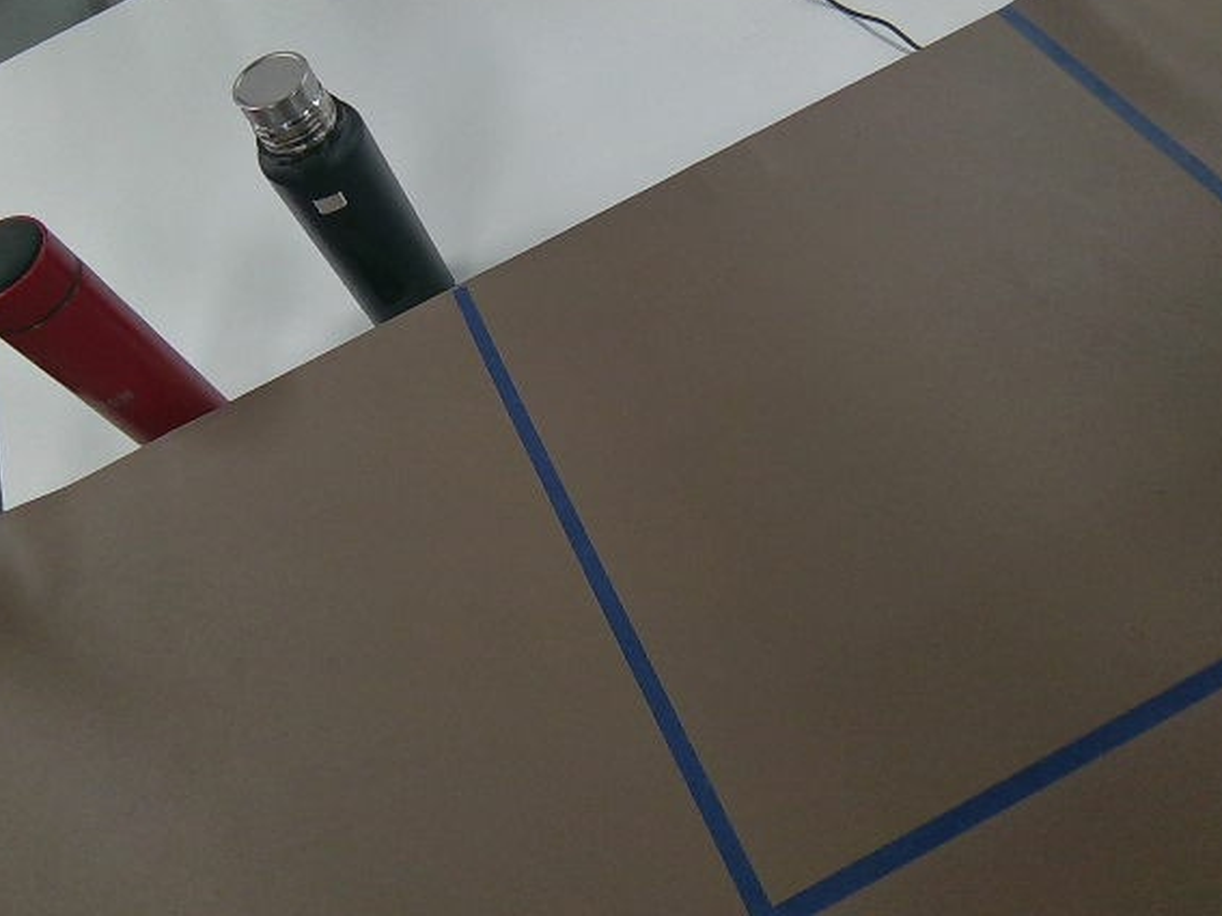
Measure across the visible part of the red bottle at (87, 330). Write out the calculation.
Physical span ≈ 6.2 cm
Endpoints: (47, 374), (119, 298)
Span in the image = √((119 − 47)² + (374 − 298)²) = 105 px
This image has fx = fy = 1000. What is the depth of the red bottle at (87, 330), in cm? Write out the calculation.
Distance from the camera = focal length × physical span ÷ span in the image = 1000 × 6.2 ÷ 105 = 59.0 cm
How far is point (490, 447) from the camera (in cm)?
57.4
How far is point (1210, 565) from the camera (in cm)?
45.5
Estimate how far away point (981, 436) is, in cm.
51.1
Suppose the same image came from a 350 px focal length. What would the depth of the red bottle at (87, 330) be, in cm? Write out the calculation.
Distance from the camera = focal length × physical span ÷ span in the image = 350 × 6.2 ÷ 105 = 20.7 cm
